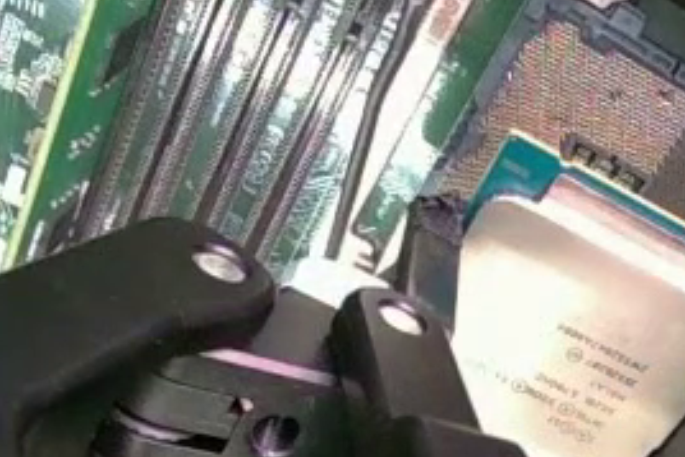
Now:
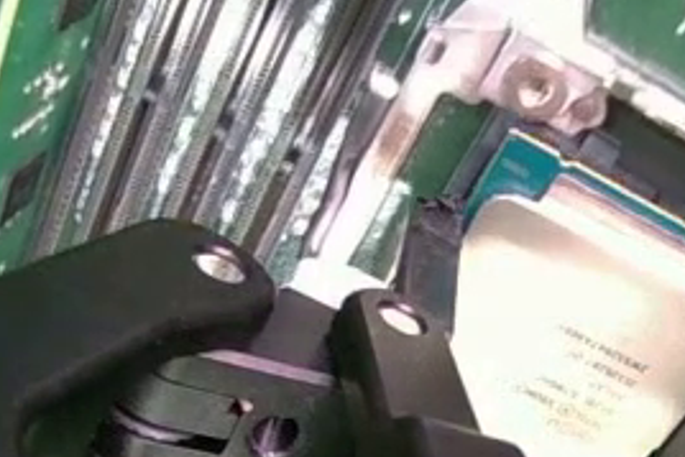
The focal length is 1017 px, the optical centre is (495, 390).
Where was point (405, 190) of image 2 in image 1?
[453, 67]
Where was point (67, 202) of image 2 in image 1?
[152, 76]
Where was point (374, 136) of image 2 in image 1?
[428, 10]
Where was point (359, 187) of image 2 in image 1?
[410, 64]
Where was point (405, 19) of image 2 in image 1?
out of view
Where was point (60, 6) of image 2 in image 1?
out of view
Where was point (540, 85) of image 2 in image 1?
out of view
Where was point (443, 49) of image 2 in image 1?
out of view
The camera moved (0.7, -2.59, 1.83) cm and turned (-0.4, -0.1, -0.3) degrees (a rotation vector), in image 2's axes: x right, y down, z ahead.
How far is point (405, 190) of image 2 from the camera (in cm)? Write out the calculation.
Same point in image 1: (453, 67)
Lens distortion: small
Corrected for the turn = (453, 67) rotated by (0.4, 0.1, 0.3) degrees = (456, 59)
Parallax in y = 59 − 190 = -131 px
Pixels from centre = 59 − 390 = -331 px
Depth = (focal length × move down − pixels from centre × move ahead) / parallax = (1017 × (-2.59) − (-331) × 1.83) / (-131) = (-2634.03 − (-605.73)) / (-131) = -2028.3 / (-131) = 15.5 cm
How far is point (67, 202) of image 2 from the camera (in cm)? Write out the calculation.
Same point in image 1: (152, 76)
Lens distortion: small
Corrected for the turn = (152, 76) rotated by (0.4, 0.1, 0.3) degrees = (155, 67)
Parallax in y = 67 − 202 = -135 px
Pixels from centre = 67 − 390 = -323 px
Depth = (focal length × move down − pixels from centre × move ahead) / parallax = (1017 × (-2.59) − (-323) × 1.83) / (-135) = (-2634.03 − (-591.09)) / (-135) = -2042.94 / (-135) = 15.1 cm
